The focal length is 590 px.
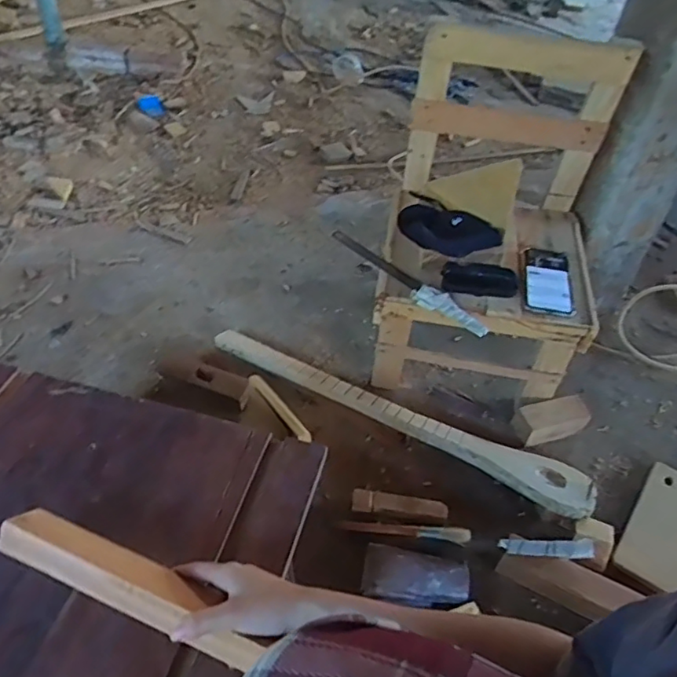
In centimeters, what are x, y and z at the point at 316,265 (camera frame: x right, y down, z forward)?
(-4.8, -16.2, 129.7)

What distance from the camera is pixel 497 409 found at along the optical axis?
103.3cm

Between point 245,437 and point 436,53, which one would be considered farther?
point 436,53

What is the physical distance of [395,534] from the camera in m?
0.82

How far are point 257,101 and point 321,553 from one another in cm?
155.7

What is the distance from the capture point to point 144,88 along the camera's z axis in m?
1.87

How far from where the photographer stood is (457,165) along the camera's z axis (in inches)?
65.59

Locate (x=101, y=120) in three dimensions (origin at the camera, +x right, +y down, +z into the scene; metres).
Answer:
(-0.690, -0.635, 1.708)

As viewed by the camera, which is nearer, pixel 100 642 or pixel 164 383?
pixel 100 642

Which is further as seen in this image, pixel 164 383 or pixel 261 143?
pixel 261 143

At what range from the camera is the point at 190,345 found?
3.567 feet

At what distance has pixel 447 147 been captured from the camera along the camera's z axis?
1749mm

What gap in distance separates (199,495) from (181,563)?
8.8 centimetres

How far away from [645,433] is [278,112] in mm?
1406

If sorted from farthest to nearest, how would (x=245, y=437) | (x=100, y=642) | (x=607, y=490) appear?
(x=607, y=490), (x=245, y=437), (x=100, y=642)

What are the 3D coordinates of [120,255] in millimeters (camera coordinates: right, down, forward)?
(-470, -179, 1265)

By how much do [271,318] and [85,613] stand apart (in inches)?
25.77

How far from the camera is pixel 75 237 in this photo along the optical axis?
130.2 cm

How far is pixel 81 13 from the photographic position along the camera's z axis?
2.40 metres

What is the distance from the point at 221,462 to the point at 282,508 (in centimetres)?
9.0

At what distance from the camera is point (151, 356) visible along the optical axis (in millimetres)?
1073

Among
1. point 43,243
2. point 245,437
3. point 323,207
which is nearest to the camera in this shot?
point 245,437

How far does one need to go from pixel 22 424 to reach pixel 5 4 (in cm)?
217.6
